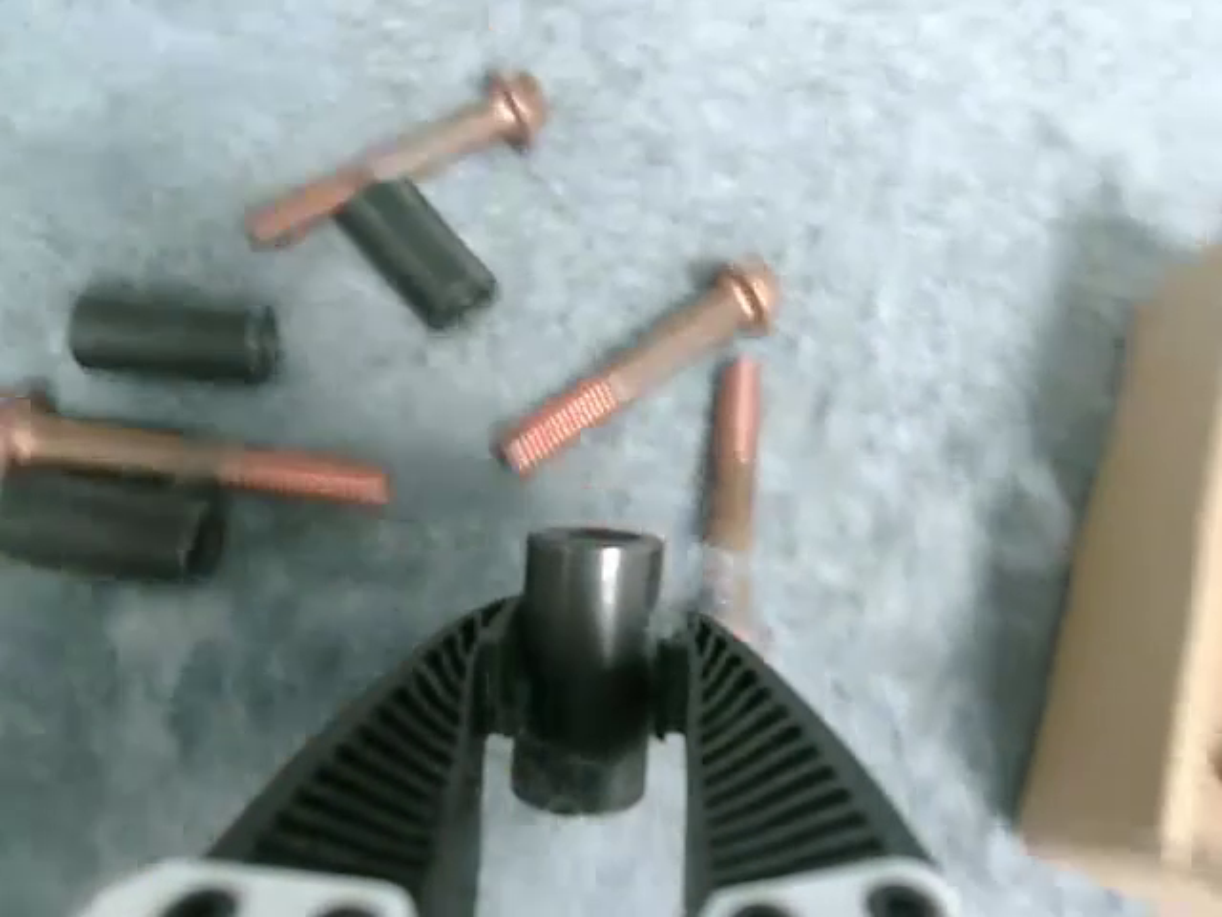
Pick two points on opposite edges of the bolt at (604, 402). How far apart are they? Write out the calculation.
Actual size ≈ 7.2 cm
Endpoints: (513, 471), (773, 276)
Size in the image = sqrt((773 - 513)^2 + (471 - 276)^2) = 325 px
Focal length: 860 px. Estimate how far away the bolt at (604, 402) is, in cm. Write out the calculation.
Distance from the camera = focal length * actual size / size in the image = 860 * 7.2 / 325 = 19.1 cm
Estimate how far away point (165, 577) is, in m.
0.150
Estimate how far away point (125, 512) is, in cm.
15.0
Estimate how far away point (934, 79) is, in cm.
24.7
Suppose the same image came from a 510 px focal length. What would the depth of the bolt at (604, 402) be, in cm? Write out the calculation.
Distance from the camera = focal length * actual size / size in the image = 510 * 7.2 / 325 = 11.3 cm
